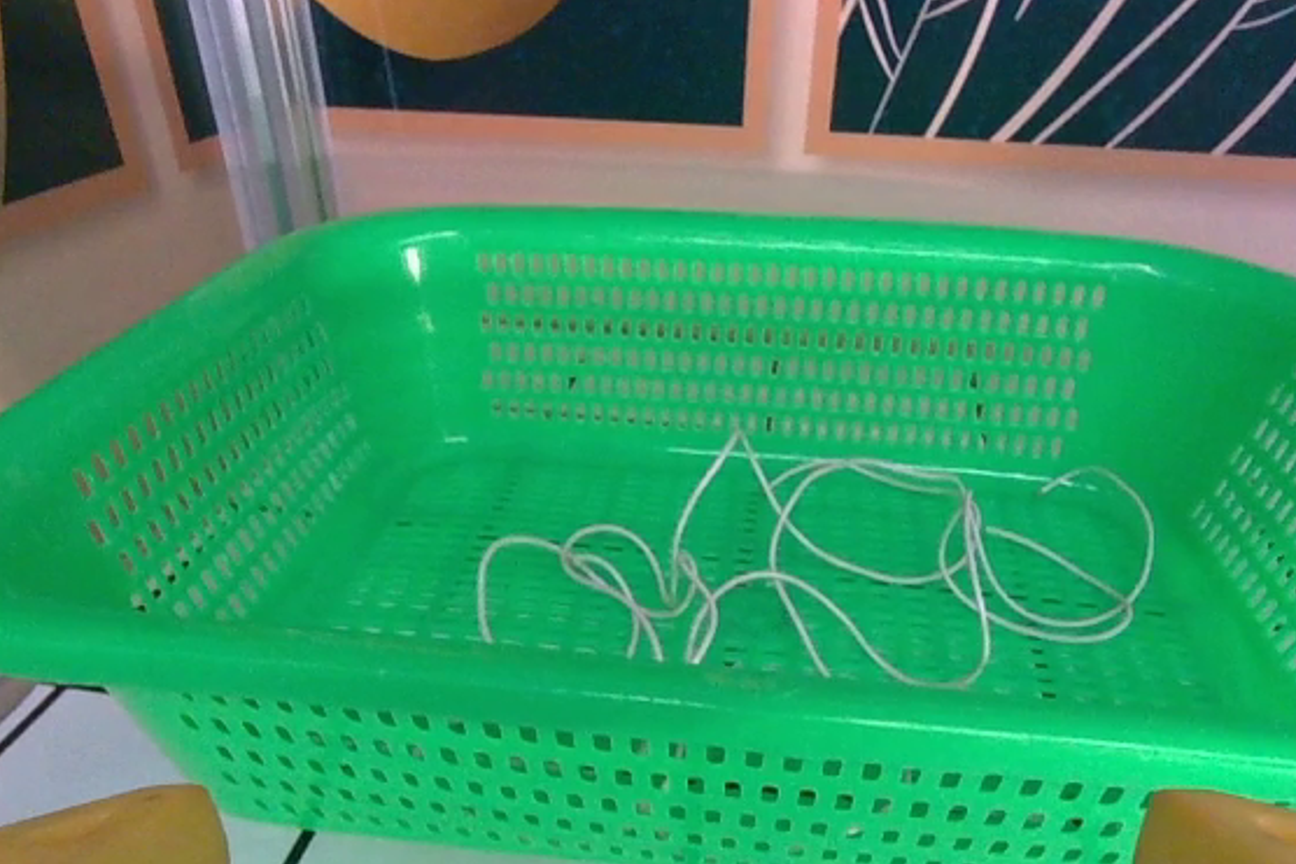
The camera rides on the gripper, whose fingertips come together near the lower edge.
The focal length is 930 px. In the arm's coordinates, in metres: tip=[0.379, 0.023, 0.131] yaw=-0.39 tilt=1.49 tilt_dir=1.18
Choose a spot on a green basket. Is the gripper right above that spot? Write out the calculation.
Green basket: at (625, 718)
Spot straight below the gripper: below the image
Error right in the image ≈ -0.007 m
Error up in the image ≈ 0.049 m
Image right, in the arm's axes = (cos(yaw), sin(yaw)) = (cos(-0.39), sin(-0.39)) = (0.925, -0.380)
Image up, in the arm's axes = (-sin(yaw), cos(yaw)) = (0.380, 0.925)
Move = error right × image right + error up × image up = -0.007 × (0.925, -0.380) + 0.049 × (0.380, 0.925) = (0.012, 0.048) m
Target = tip + move = (0.379, 0.023) + (0.012, 0.048) = (0.391, 0.071) m
Length of the move = √(0.012² + 0.048²) = 0.049 m
Lined up (within 0.02 m)? 0.049 ≥ 0.02, so no
